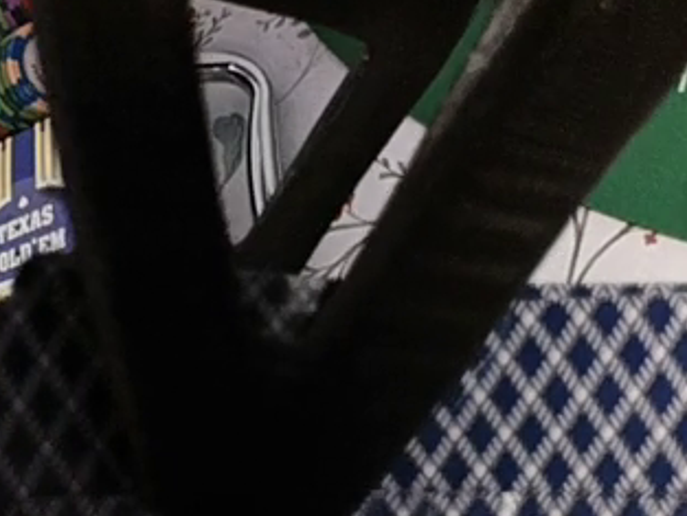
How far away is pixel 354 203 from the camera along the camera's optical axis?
231 mm

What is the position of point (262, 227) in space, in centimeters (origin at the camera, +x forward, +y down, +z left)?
(11.5, -0.5, 1.3)

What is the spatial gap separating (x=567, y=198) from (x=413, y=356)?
16 mm

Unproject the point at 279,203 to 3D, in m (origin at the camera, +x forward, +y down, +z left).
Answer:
(0.115, -0.008, 0.010)

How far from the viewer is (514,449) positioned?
0.158 ft

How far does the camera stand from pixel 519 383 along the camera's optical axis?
4.9 centimetres

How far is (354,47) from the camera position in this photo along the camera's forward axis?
248 mm

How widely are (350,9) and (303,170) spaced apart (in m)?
0.028

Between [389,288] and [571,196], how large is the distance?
15 millimetres

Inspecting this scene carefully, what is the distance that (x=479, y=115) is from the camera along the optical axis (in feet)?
0.163

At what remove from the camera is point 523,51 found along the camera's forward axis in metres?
0.048

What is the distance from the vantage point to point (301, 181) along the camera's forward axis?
11.5 centimetres

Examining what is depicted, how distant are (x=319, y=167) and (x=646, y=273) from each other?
0.378 feet

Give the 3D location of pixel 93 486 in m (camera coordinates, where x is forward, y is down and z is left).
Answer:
(0.048, 0.015, 0.017)

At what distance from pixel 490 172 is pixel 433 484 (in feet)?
0.071

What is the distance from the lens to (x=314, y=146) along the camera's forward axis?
11.6 cm

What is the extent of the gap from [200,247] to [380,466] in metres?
0.022

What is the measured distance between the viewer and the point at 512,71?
4.9 centimetres
